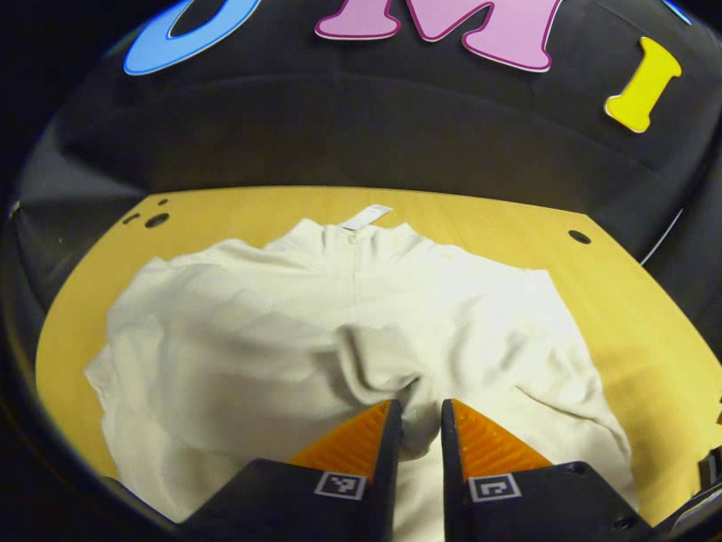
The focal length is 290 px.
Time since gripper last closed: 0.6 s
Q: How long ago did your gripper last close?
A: 0.6 seconds ago
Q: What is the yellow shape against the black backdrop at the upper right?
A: It is a cut-out letter I.
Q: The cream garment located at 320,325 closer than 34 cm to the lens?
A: yes
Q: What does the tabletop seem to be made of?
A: It seems to be made of light-coloured wood or a wood-look board.
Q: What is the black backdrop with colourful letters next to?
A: It is just behind the far edge of the table.
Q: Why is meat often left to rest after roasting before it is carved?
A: So it keeps more of its juices
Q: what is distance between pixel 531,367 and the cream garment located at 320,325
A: 19.6 cm
